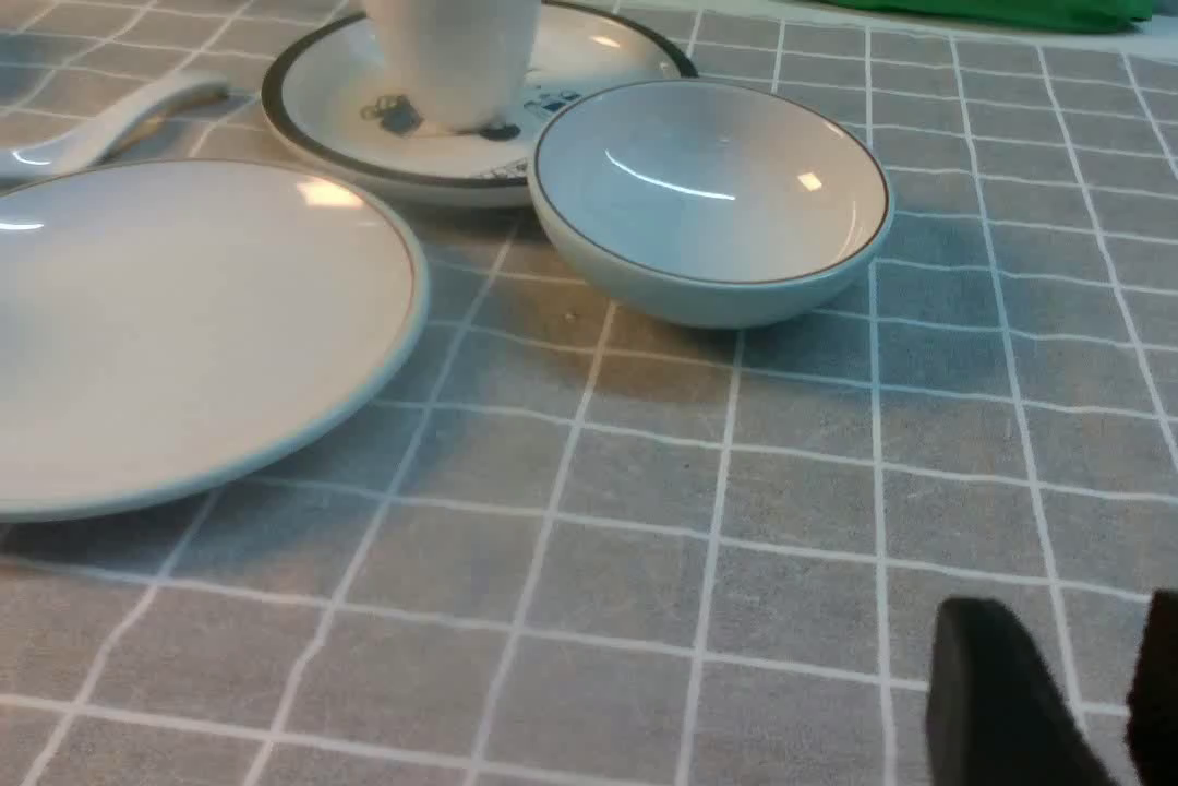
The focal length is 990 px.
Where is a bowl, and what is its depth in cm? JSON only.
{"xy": [709, 197], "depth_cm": 39.2}
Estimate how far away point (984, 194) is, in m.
0.442
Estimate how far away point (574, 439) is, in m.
0.313
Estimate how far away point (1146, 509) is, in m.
0.306
